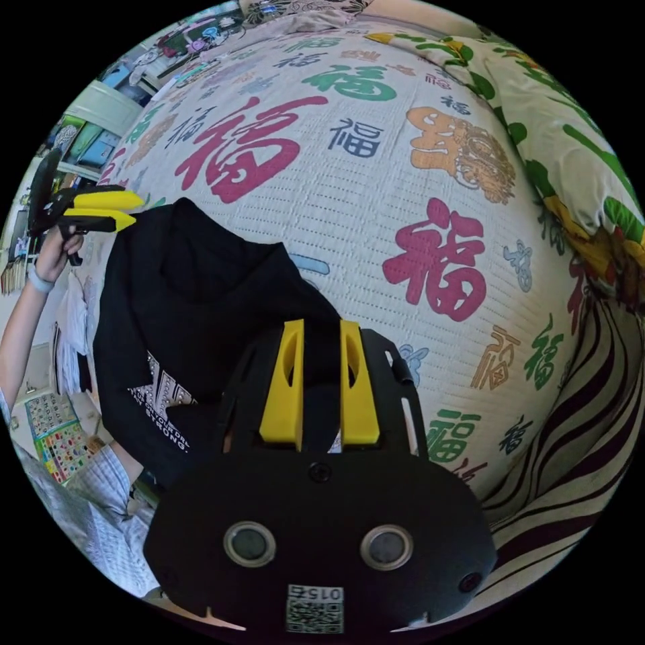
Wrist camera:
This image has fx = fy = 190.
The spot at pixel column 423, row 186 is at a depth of 6.2 inches.
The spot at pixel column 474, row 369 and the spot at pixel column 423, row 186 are 8.7 inches apart.
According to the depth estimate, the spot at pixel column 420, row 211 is 6.4 inches from the camera.
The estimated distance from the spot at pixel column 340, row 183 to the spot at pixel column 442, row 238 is 4.9 inches.
